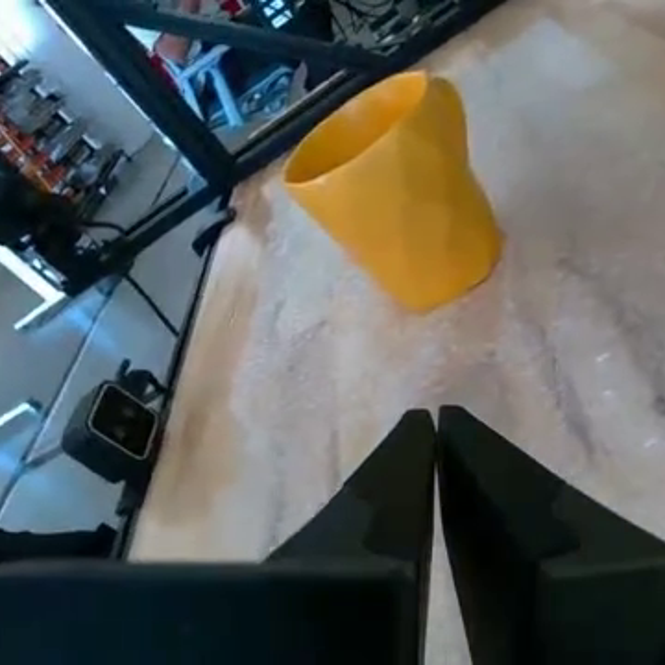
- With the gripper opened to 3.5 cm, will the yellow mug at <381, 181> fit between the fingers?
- No
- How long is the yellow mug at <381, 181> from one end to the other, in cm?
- Maybe 12.5 cm.
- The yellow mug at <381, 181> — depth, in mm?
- Maybe 277 mm.
